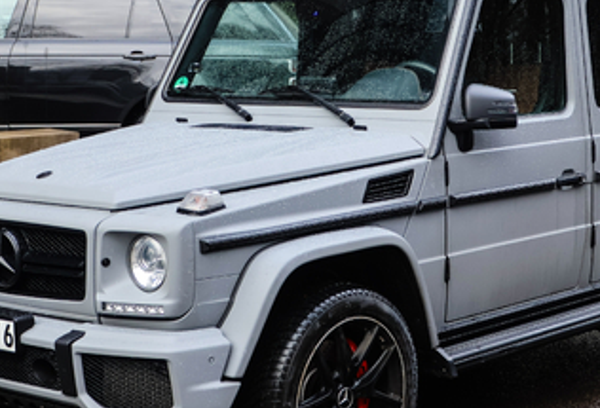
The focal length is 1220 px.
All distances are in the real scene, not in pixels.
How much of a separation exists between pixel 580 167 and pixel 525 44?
62cm

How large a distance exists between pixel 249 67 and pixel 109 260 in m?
1.59

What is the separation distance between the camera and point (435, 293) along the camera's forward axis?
15.4ft

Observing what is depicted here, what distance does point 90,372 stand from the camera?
3959mm

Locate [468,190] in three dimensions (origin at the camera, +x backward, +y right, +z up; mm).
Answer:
(-4808, 666, 52)

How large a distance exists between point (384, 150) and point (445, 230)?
16.6 inches

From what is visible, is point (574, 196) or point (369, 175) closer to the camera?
point (369, 175)

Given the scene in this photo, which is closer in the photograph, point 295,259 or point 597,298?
point 295,259

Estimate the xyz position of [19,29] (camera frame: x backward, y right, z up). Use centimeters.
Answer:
(-1039, -238, 149)

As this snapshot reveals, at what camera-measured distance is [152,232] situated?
3897 millimetres

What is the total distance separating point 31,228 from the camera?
13.8 ft

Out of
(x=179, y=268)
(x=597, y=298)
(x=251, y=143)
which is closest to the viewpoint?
(x=179, y=268)

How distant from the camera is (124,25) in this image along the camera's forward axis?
34.3ft

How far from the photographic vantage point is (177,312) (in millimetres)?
3919

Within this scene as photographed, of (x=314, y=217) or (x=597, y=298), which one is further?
(x=597, y=298)

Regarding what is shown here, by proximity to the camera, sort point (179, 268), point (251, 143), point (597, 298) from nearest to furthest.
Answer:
point (179, 268) < point (251, 143) < point (597, 298)

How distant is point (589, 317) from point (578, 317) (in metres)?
0.07

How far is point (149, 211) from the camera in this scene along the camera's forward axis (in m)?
4.00

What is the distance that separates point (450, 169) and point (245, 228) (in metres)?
1.05

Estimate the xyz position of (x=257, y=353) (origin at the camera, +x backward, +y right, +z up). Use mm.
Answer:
(-4135, -142, -502)

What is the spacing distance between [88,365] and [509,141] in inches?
79.4

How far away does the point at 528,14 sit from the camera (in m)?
5.14

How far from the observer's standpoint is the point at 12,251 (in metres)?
4.25
